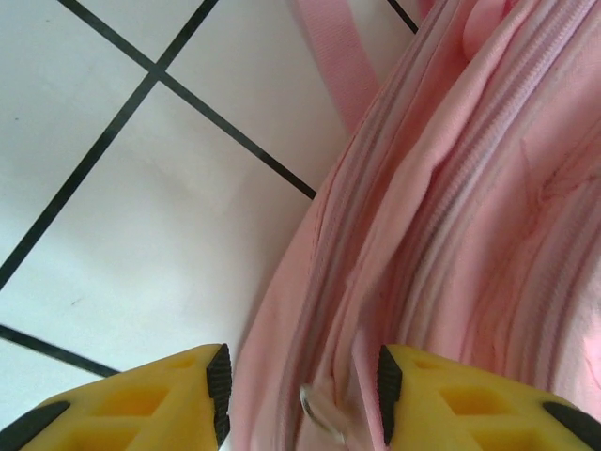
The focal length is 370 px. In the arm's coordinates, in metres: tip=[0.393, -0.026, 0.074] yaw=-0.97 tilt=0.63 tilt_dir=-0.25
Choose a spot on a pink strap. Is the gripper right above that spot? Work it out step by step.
Pink strap: pixel (347, 70)
Spot straight below the gripper: (226, 303)
Gap right in the picture ≈ 0.057 m
Gap up in the picture ≈ 0.101 m
Picture right, in the arm's axes = (cos(yaw), sin(yaw)) = (cos(-0.97), sin(-0.97)) = (0.565, -0.825)
Picture up, in the arm's axes = (-sin(yaw), cos(yaw)) = (0.825, 0.565)
Move = gap right * picture right + gap up * picture up = 0.057 * (0.565, -0.825) + 0.101 * (0.825, 0.565) = (0.116, 0.010) m
Goal = tip + move = (0.393, -0.026) + (0.116, 0.010) = (0.509, -0.016) m
Length of the move = sqrt(0.116^2 + 0.010^2) = 0.116 m
Lined up (within 0.02 m)? 0.116 >= 0.02, so no
